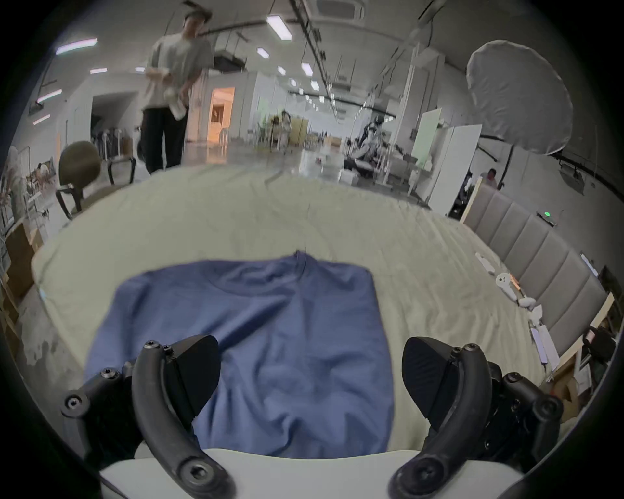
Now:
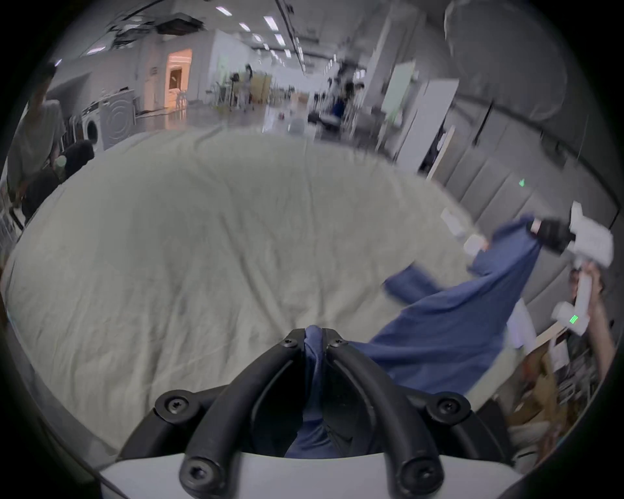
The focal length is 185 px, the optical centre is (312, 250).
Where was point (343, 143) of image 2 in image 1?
[377, 189]
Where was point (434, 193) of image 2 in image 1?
[467, 237]
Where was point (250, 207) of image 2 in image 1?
[339, 250]
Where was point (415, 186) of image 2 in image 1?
[451, 233]
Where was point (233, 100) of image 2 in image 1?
[272, 142]
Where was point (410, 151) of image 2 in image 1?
[440, 195]
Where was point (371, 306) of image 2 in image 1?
[434, 326]
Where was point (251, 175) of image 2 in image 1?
[330, 223]
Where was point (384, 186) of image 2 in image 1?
[428, 234]
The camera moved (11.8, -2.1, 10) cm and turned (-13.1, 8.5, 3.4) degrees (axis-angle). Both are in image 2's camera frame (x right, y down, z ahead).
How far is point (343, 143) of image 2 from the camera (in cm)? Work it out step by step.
In image 1: (377, 189)
Lens distortion: too large to triangulate
Depth by eye ≈ 299.9 cm
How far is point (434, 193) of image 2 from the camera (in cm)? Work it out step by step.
In image 1: (467, 237)
Lens distortion: too large to triangulate
Depth by eye ≈ 85.7 cm
